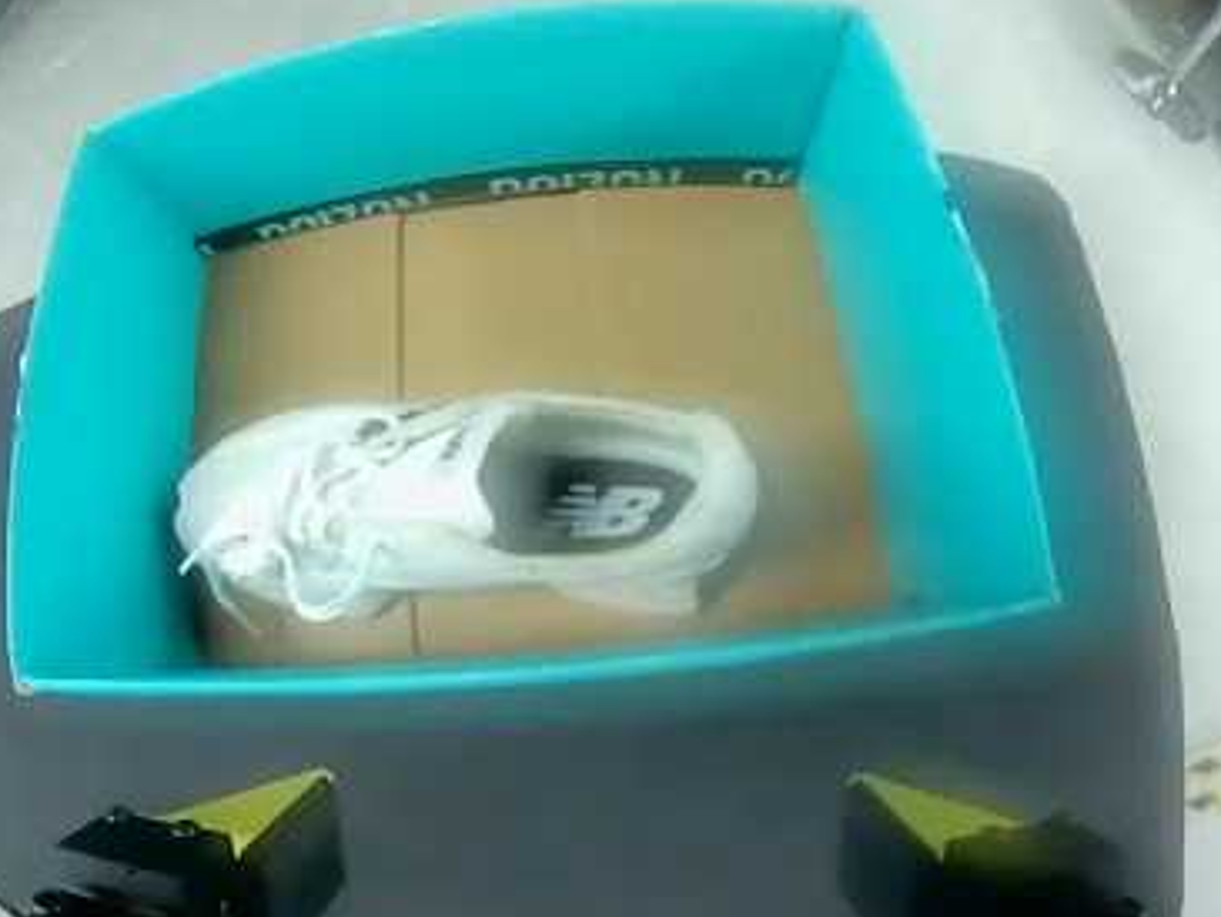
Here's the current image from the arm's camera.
**Question:** If this photo were rotated a quarter turn anticlockwise, which part would the shoe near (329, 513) end up in, bottom or top?
**Answer:** bottom

**Question:** If a tool sweeps the shoe leftward in the camera image, does the shoe get closer to the teal shoebox?
**Answer:** no

